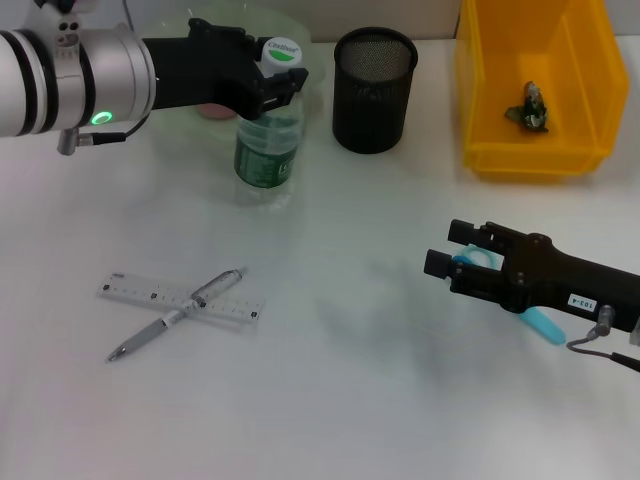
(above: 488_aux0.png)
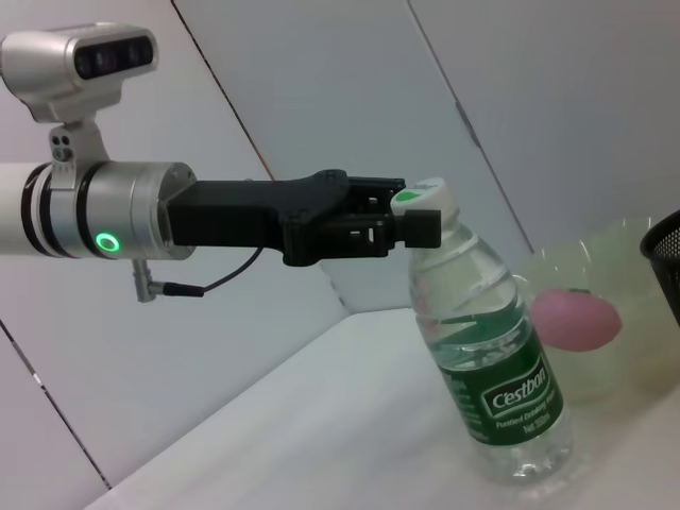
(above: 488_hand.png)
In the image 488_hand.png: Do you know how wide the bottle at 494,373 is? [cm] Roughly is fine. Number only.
6
